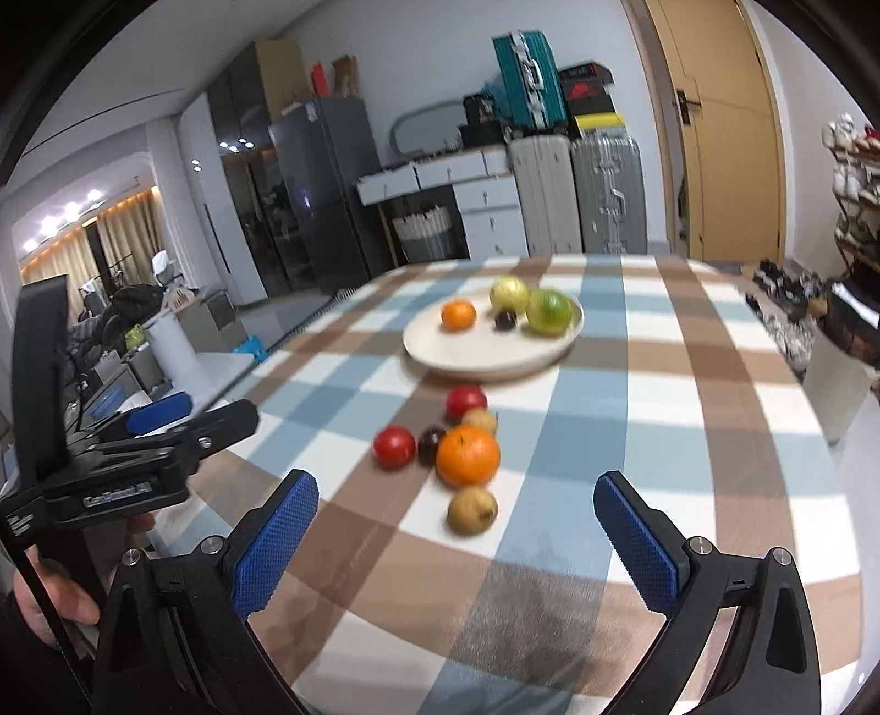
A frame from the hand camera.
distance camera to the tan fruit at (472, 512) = 7 in
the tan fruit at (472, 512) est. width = 1 in
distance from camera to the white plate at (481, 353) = 14 in
